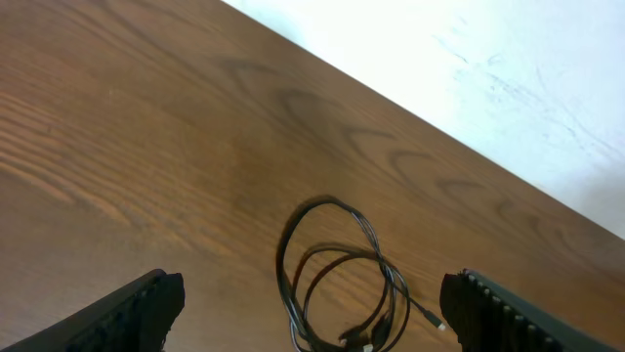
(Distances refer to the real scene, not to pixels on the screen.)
distance the point at (517, 66) to the point at (52, 286):
0.611 metres
the point at (558, 153) z distance from camera:
0.551 metres
the point at (463, 110) vs the point at (301, 174) closest:
The point at (301, 174)
camera-to-point at (139, 130) distance:
0.385 metres
sensor-to-point at (223, 95) distance:
0.442 metres
depth reading for the point at (52, 286):
0.311 metres
the point at (517, 66) depth:
0.432 metres
the point at (223, 95) ↔ the point at (463, 110) distance:
0.390 metres
